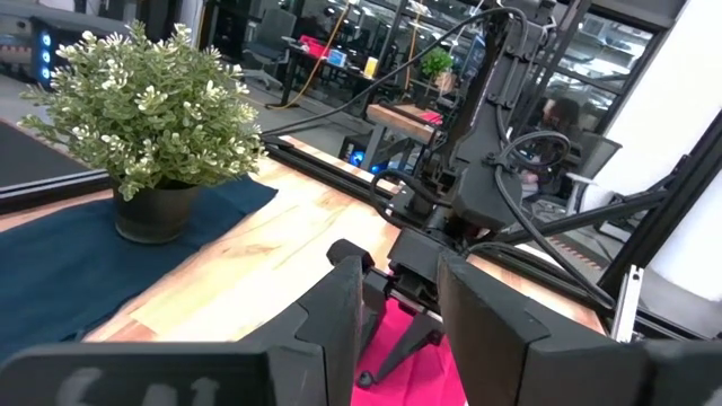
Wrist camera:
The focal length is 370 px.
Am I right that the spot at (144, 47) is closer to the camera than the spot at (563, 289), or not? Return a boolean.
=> true
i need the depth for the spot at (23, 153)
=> 45.0 centimeters
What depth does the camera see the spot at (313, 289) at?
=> 8.1 centimeters
